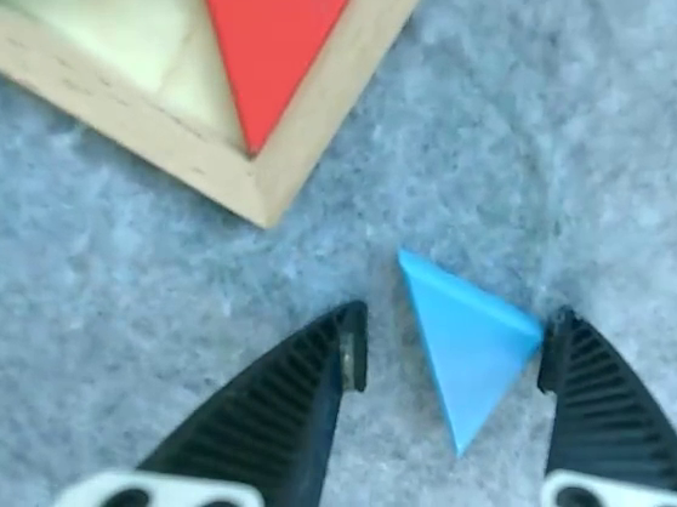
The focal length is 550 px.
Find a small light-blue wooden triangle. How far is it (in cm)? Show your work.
Location: (481, 340)
Edge pixels: (427, 354), (538, 321)
Apparent span = √((538 - 427)² + (354 - 321)²) = 116 px
Actual span ≈ 2.4 cm
Depth = focal length × actual span / apparent span = 550 × 2.4 / 116 = 11.4 cm
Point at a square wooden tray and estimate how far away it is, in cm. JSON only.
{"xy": [114, 43], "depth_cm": 9.6}
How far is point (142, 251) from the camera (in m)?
0.11
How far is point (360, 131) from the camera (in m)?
0.10
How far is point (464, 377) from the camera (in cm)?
10.8
